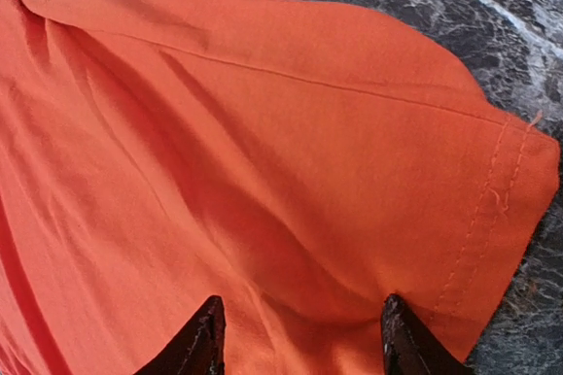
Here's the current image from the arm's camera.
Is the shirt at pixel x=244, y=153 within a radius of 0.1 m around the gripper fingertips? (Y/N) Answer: Y
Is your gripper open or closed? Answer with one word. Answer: Open
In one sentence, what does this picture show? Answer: It shows a close-up of a piece of orange-red fabric with stitched seams lying on a dark marbled surface, with two black gripper fingers at the bottom edge.
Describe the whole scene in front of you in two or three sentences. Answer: A wrinkled orange-red cloth, possibly a garment, fills most of the view, with a long seam across the upper part and a stitched hem on the right. It lies on a dark grey surface with pale marble-like veins, visible at the upper right and along the right edge. Your two black ridged gripper fingers reach in from the bottom.
